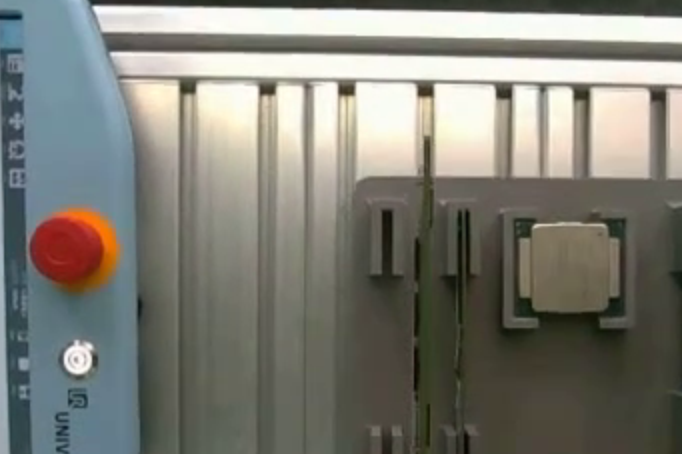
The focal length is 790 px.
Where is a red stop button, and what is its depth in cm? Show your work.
Location: (65, 249)
Endpoints: (31, 250), (105, 250)
Apparent span = 105 - 31 = 74 px
Actual span ≈ 3.0 cm
Depth = focal length * actual span / apparent span = 790 * 3.0 / 74 = 32.0 cm
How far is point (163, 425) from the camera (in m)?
0.396
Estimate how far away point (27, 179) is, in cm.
35.2
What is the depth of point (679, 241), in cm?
39.0
